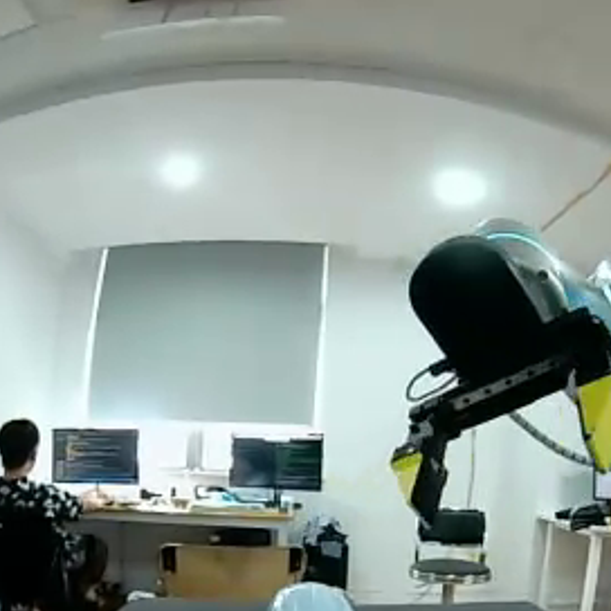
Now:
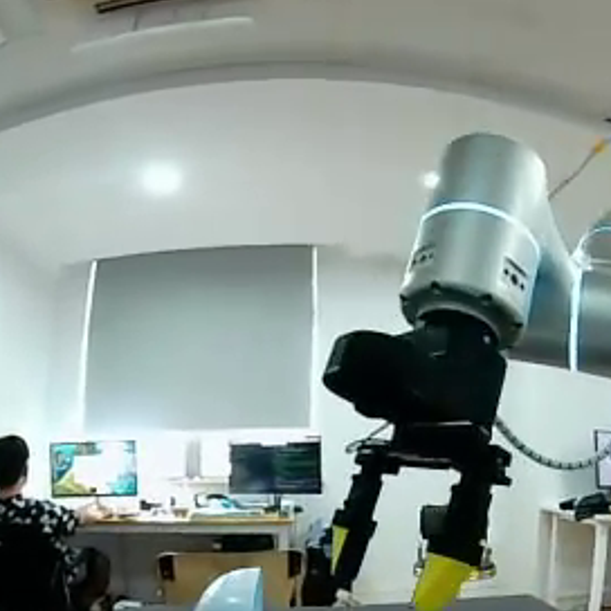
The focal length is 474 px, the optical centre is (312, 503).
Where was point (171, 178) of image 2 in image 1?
[190, 171]
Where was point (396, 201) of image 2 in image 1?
[409, 207]
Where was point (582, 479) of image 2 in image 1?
[580, 488]
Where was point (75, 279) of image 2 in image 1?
[84, 265]
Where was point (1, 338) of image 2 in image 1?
[9, 320]
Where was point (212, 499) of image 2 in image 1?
[212, 492]
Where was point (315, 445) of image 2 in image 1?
[317, 443]
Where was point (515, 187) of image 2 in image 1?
moved
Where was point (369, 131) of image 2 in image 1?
[389, 135]
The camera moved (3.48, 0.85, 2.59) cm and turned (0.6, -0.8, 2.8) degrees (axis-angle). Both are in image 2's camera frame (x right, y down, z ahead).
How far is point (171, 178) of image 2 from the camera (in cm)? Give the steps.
Same point in image 1: (190, 171)
Lens distortion: too large to triangulate
Estimated depth ≈ 193.6 cm
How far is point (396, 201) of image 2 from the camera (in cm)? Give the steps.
Same point in image 1: (409, 207)
Lens distortion: too large to triangulate
Estimated depth ≈ 221.7 cm
